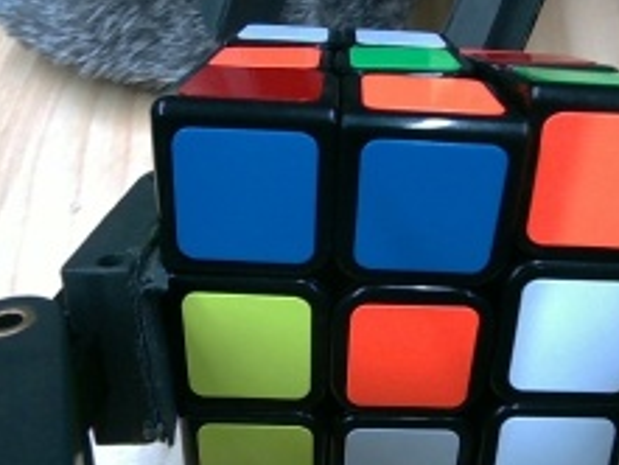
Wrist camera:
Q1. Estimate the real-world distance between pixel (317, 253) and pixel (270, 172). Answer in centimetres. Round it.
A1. 1 cm.

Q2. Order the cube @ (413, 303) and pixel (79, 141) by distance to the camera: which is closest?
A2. The cube @ (413, 303).

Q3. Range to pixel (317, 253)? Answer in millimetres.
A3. 69 mm.

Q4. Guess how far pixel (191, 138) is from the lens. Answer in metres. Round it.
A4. 0.06 m.

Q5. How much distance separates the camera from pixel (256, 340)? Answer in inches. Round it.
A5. 3 in.

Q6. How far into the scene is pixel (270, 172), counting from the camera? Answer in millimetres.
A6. 65 mm.

